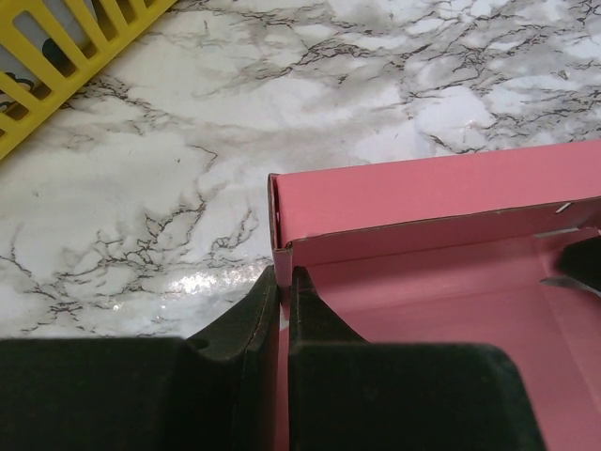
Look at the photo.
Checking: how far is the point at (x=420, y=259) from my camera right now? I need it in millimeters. 170 millimeters.
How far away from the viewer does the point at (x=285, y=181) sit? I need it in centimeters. 10 centimeters.
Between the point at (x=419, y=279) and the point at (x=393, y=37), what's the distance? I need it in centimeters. 14 centimeters.
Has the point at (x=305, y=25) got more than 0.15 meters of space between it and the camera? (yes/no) Yes.
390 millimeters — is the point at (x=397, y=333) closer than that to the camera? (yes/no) Yes.
